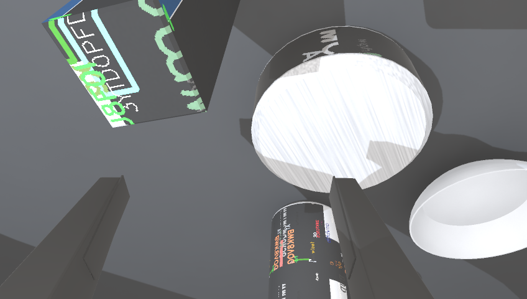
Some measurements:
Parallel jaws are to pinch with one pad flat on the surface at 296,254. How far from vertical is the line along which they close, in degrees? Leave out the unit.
90

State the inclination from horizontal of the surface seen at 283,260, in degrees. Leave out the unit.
90

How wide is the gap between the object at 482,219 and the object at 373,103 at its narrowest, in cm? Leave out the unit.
4

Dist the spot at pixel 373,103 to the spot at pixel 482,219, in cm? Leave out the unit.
16

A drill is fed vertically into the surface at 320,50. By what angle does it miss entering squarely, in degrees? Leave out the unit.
90

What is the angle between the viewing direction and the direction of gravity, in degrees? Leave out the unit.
43

